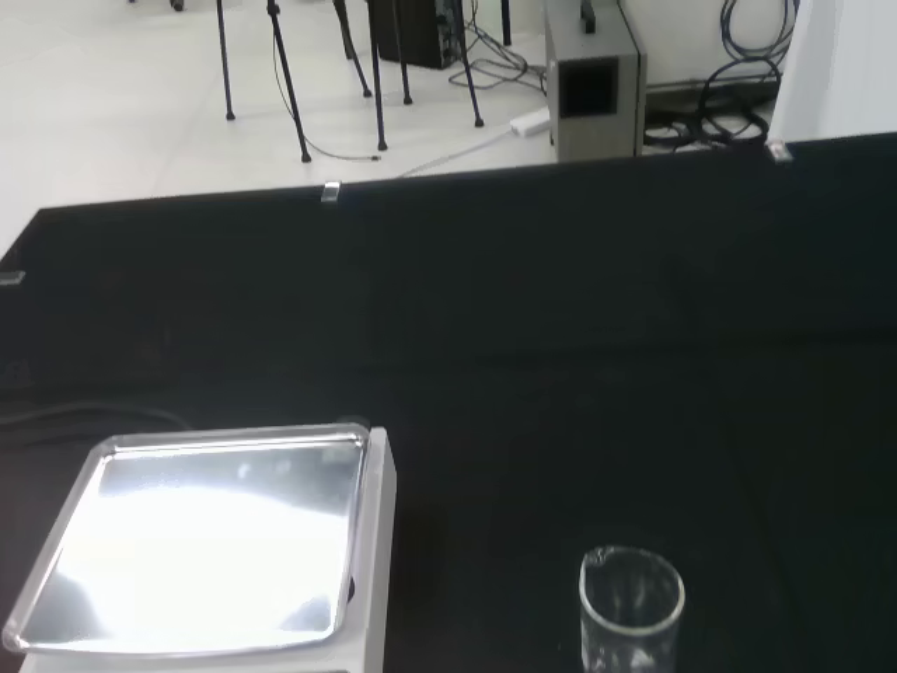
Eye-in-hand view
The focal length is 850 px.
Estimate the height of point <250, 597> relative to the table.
approx. 6.8 cm
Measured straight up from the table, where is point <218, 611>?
approx. 6.9 cm
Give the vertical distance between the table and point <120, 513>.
approx. 6.9 cm
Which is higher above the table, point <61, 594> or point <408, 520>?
point <61, 594>
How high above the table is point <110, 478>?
approx. 6.8 cm
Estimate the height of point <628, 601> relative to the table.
approx. 4.1 cm
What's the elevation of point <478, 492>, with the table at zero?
approx. 0.0 cm
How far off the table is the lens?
approx. 45.6 cm
